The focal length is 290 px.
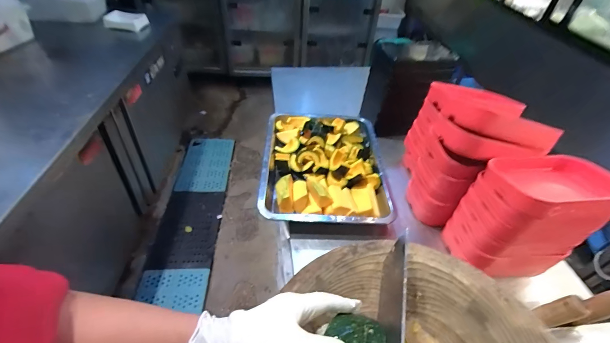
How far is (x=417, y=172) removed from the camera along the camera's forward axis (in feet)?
2.118

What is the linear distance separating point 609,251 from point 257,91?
227.1 centimetres

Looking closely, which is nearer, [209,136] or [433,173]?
[433,173]

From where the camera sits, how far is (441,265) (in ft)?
1.466

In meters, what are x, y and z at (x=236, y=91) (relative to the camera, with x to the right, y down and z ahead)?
(-0.571, -0.669, 2.463)

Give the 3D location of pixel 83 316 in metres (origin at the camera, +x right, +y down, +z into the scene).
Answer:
(-0.217, 0.142, 0.288)

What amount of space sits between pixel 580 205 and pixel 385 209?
0.337m

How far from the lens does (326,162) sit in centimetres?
69.8

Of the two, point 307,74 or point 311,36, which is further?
point 311,36

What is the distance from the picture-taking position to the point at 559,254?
51.5 centimetres

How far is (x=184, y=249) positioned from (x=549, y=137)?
138.4cm

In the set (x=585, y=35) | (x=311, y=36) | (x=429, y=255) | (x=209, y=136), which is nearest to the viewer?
(x=429, y=255)

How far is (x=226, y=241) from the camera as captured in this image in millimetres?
1455

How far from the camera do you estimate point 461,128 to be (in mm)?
508

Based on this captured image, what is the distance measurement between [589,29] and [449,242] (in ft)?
3.980

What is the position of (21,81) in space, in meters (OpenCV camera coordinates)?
(-0.928, -0.295, 0.965)

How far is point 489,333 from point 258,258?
44.57 inches

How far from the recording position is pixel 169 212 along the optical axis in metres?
1.517

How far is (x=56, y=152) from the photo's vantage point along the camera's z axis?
79.2cm

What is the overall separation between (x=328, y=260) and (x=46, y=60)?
132.6 cm

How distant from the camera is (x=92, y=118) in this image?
897 mm

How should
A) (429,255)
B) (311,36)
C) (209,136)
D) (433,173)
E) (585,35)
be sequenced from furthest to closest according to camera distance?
(311,36) > (209,136) > (585,35) > (433,173) > (429,255)

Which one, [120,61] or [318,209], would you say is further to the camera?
[120,61]
